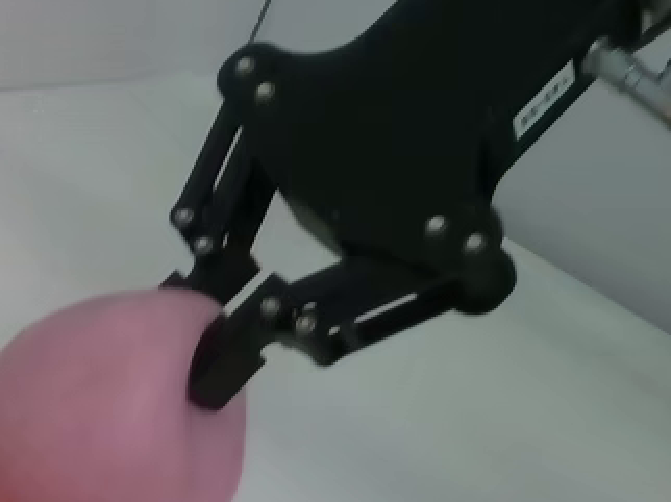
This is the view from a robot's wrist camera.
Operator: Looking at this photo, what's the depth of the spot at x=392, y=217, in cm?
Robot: 25.0 cm
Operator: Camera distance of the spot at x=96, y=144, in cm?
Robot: 68.7 cm
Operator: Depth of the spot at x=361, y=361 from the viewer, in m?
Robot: 0.591 m
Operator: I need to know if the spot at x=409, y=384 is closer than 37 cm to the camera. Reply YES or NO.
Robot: NO
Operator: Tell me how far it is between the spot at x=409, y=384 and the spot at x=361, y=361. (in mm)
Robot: 25 mm
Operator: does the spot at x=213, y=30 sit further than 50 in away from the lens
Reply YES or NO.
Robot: NO
